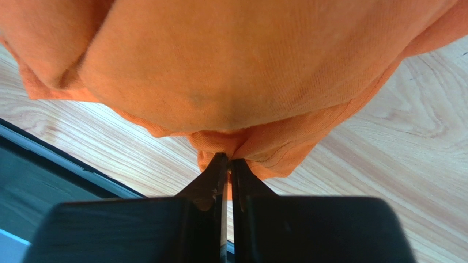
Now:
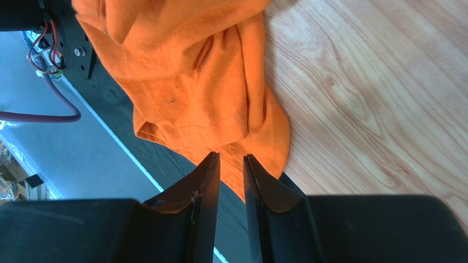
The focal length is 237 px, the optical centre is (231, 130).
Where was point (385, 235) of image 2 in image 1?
on the gripper
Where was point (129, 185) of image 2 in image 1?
out of view
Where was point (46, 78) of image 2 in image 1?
out of view
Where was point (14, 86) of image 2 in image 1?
out of view
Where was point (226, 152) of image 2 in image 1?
hidden
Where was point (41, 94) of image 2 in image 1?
out of view
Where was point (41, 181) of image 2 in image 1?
out of view
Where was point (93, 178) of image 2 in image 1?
out of view
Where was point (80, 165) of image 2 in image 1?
out of view
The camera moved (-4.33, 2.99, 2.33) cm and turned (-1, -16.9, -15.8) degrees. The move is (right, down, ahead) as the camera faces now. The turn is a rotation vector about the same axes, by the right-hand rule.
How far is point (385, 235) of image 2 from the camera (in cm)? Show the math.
Same point in image 1: it moves with the camera, so can't triangulate
Depth: about 3.0 cm
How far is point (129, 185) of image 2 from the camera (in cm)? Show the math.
Same point in image 1: out of view, so can't triangulate
Depth: about 32.5 cm
